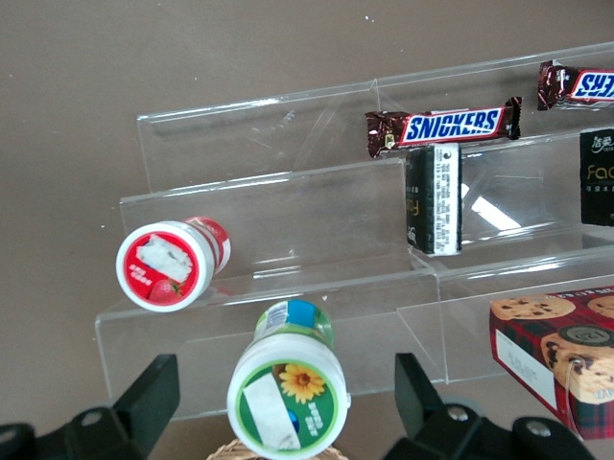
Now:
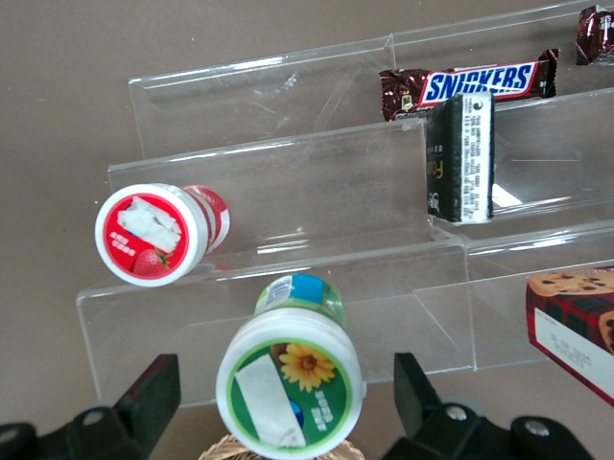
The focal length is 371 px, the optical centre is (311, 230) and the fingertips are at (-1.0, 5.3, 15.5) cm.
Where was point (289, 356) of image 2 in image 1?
[287, 374]
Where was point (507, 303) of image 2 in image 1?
[475, 323]
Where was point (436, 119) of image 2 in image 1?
[413, 163]
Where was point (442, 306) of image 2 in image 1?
[419, 325]
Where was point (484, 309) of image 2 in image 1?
[456, 327]
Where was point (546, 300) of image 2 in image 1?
[504, 323]
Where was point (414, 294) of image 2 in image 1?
[398, 312]
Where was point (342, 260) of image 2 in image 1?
[331, 287]
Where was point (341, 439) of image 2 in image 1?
[329, 443]
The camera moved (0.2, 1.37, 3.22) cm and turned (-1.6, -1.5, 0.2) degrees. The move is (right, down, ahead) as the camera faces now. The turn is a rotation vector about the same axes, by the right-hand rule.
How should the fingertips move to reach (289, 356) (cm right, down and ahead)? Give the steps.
In image 1: (287, 374)
Lens distortion: small
With the camera's turn undone = (287, 374) rotated by (1.6, 1.5, -0.2) degrees = (297, 362)
Disparity in x = 297 − 289 = 8 px, too small to triangulate
Depth ≈ 13.1 cm
Right of the camera = (x − centre x) × depth / focal length = (289 − 311) × 13.1 / 371 = -0.8 cm
Down from the camera = (y − centre y) × depth / focal length = (356 − 230) × 13.1 / 371 = 4.4 cm
From the fingertips = (right, down, depth) − fingertips = (-0.8, 4.4, 13.1) − (-1.0, 5.3, 15.5) = (0.2, -0.9, -2.4) cm
If I closed now, would that point be between the fingertips? maybe
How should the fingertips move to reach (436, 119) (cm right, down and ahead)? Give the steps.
In image 1: (413, 163)
Lens distortion: small
With the camera's turn undone = (413, 163) rotated by (1.6, 1.5, -0.2) degrees = (424, 151)
Disparity in y = 151 − 119 = 32 px
Pixels from centre = 151 − 230 = -79 px
Depth = (focal length × move down − pixels from centre × move ahead) / disparity = (371 × 1.37 − (-79) × 3.22) / 32 = (508.27 − (-254.38)) / 32 = 762.65 / 32 = 23.8 cm
Right of the camera = (x − centre x) × depth / focal length = (436 − 311) × 23.8 / 371 = 8.0 cm
Down from the camera = (y − centre y) × depth / focal length = (119 − 230) × 23.8 / 371 = -7.1 cm
From the fingertips = (right, down, depth) − fingertips = (8.0, -7.1, 23.8) − (-1.0, 5.3, 15.5) = (9.0, -12.4, 8.3) cm
If I closed now, would that point be between the fingertips? no
